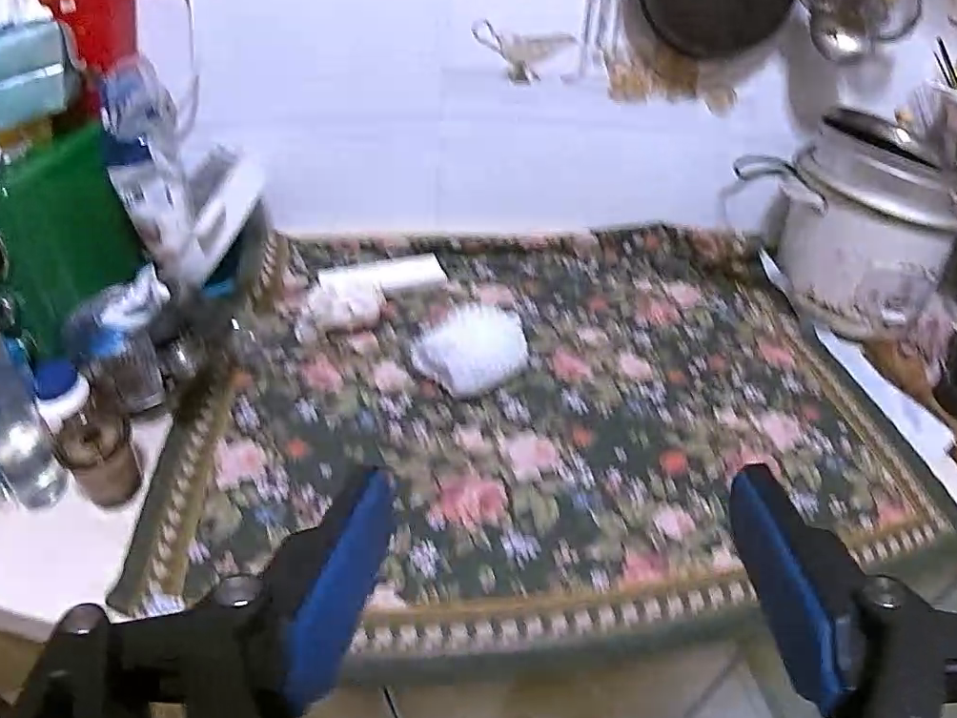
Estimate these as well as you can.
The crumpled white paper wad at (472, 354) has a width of five inches.
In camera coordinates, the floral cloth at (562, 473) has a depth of twenty-one inches.
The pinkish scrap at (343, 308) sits twenty-six inches from the camera.
